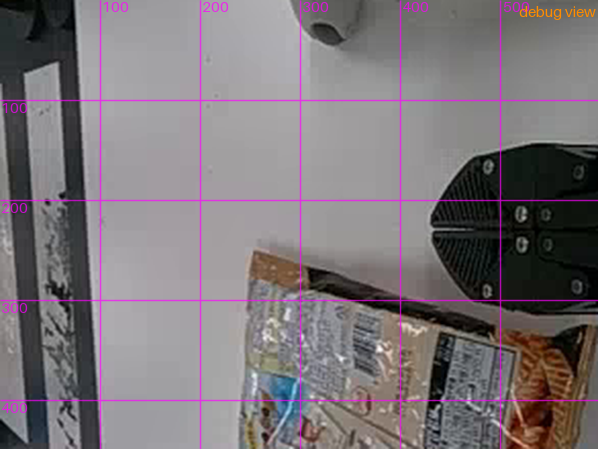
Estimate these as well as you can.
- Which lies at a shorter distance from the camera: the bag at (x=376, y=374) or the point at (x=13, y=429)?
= bag at (x=376, y=374)
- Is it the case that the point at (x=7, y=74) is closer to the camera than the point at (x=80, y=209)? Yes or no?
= No.
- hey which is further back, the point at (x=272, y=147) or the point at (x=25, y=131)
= point at (x=25, y=131)
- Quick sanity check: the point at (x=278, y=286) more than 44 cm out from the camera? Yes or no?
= No.
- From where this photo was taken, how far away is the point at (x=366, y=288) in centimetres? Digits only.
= 26.9
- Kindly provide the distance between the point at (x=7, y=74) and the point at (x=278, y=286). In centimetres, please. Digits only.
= 285.8
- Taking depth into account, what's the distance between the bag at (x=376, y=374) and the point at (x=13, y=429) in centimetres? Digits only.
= 357.7
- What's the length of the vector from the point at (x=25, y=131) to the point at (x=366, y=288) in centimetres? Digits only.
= 265.6
